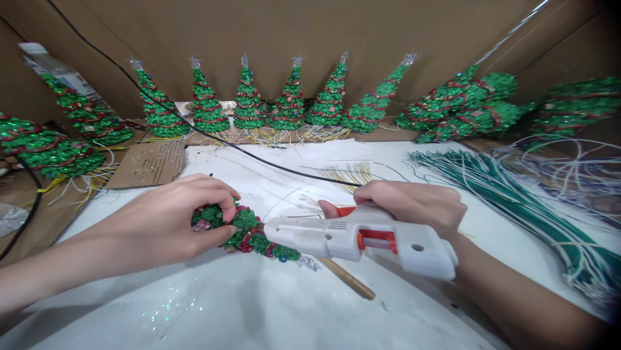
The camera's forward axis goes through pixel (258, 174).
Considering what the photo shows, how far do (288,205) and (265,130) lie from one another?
293 mm

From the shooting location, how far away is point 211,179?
0.169 m

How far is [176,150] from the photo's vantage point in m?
0.354

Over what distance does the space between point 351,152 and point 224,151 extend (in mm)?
295

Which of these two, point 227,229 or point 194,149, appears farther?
point 194,149

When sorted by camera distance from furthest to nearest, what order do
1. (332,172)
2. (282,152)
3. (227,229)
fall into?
(282,152), (332,172), (227,229)

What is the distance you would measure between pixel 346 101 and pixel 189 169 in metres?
0.493

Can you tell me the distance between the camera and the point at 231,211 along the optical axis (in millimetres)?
159

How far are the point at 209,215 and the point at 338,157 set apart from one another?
31.1cm

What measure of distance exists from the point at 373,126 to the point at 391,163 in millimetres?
149

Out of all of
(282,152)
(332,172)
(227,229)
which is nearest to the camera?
(227,229)

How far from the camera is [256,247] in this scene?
174mm

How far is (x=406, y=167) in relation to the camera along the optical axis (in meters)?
0.317

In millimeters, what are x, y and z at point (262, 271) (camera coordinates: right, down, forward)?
(5, 156, 186)

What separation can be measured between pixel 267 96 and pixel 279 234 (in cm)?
47.5

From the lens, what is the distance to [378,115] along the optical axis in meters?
0.376

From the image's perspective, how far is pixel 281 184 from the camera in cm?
28.9

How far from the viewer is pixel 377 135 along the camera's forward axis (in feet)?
1.328

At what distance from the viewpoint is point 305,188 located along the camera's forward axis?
0.282 metres

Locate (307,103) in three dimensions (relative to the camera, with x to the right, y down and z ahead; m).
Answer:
(0.156, -0.298, 0.490)

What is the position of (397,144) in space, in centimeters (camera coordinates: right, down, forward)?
(34.3, -9.8, 38.0)
